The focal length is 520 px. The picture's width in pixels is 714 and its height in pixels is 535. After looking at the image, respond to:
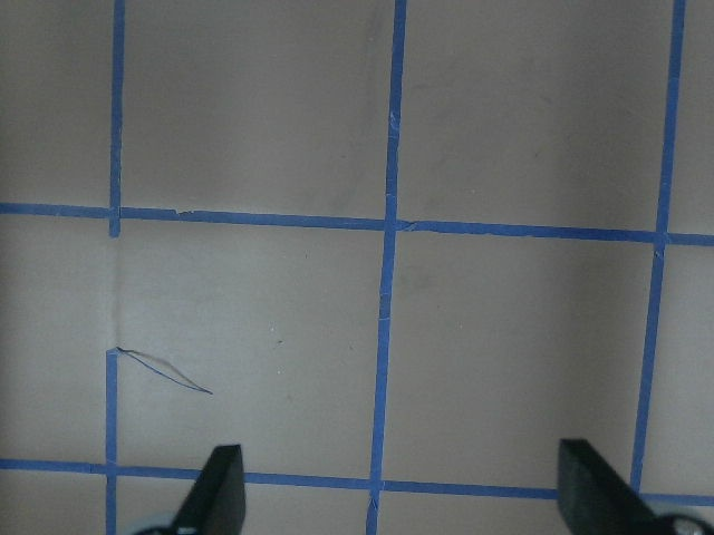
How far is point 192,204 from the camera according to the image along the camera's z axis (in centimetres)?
45.9

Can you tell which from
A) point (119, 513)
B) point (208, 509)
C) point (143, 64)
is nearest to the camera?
point (208, 509)

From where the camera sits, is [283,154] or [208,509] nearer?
[208,509]

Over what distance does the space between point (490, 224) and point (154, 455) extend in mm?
373

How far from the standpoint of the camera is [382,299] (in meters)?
0.46

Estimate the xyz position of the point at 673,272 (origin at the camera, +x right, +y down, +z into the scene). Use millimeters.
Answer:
(277, 4, 457)

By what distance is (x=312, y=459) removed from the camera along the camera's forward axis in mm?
479

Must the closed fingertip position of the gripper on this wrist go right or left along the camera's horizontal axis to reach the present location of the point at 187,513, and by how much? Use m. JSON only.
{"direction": "left", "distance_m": 0.049}

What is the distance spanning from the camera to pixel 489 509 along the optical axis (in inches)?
18.89

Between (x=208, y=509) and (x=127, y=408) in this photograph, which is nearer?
(x=208, y=509)

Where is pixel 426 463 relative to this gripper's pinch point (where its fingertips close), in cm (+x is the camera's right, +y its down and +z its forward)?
(5.0, 12.2, 31.7)

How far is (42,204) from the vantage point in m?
0.46

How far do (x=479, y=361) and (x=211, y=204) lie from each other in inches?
10.91

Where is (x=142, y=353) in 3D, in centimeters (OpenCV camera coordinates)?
(-19.8, 7.9, 47.3)

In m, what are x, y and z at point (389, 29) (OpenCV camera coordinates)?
(0.026, -0.203, 0.443)

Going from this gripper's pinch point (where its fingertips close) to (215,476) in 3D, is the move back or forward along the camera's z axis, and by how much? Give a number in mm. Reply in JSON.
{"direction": "back", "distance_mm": 34}

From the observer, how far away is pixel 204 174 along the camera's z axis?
457 mm

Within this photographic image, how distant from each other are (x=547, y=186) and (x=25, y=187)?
1.515ft

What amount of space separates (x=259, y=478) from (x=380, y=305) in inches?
7.77

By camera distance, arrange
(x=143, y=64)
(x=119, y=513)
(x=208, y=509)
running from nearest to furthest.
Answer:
(x=208, y=509), (x=143, y=64), (x=119, y=513)

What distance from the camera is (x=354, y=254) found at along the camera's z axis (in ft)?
1.51

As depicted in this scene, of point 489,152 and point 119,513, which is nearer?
point 489,152

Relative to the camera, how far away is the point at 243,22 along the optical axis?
444 millimetres

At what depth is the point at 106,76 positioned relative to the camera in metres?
0.45

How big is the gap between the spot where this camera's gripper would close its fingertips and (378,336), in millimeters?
307

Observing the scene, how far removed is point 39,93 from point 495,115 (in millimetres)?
399

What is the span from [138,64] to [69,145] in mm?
95
